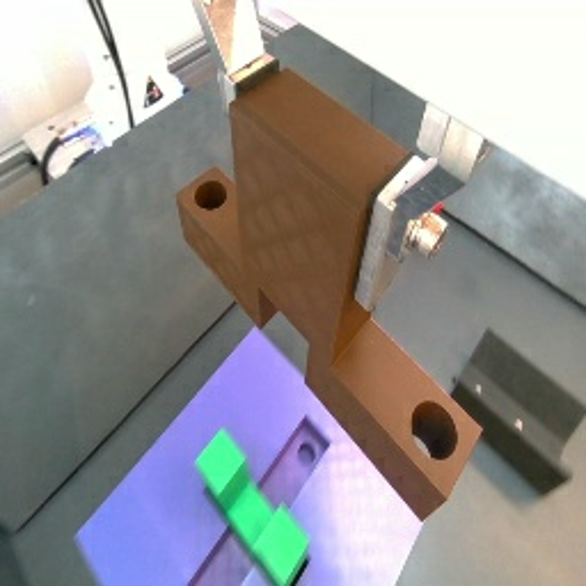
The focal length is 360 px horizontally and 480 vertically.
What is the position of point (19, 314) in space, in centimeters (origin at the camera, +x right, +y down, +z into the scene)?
(-26.7, 1.4, 35.5)

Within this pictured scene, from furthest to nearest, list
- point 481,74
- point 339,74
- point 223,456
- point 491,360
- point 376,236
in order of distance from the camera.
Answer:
point 339,74 → point 491,360 → point 223,456 → point 376,236 → point 481,74

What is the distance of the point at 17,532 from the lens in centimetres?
37.1

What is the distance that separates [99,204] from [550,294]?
1.998 ft

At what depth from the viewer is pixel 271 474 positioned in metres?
0.366

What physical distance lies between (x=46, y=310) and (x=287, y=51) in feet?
1.370

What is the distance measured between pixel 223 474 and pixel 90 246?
0.245 metres

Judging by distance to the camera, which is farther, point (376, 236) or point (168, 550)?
point (168, 550)

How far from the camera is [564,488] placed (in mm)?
390

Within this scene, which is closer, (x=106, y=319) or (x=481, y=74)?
(x=481, y=74)

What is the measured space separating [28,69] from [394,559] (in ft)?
2.574

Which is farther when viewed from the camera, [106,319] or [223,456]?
[106,319]

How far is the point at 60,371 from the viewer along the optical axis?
38.1 cm

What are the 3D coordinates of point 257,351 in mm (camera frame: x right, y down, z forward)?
(-33, 48, 409)

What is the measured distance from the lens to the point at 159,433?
0.420 m

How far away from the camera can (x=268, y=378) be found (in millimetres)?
393

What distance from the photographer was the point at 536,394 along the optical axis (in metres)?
0.418

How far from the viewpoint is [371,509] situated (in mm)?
331

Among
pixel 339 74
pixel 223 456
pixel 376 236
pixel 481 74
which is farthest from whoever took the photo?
pixel 339 74

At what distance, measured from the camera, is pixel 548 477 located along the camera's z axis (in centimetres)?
36.6

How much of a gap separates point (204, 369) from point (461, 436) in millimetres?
353

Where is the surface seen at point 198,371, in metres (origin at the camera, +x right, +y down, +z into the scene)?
(-0.112, 0.073, 0.457)

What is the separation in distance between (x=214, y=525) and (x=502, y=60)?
0.340 metres
